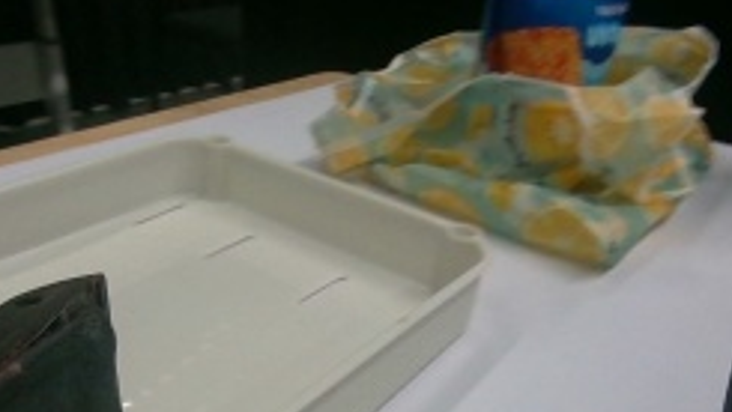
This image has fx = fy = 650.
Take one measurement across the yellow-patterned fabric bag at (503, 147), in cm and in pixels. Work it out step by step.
Actual size ≈ 27.3 cm
Endpoints: (318, 147), (709, 147)
Apparent size = 709 - 318 = 391 px
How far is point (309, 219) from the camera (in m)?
0.356
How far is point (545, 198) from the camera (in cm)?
36.1
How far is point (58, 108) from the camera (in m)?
1.750
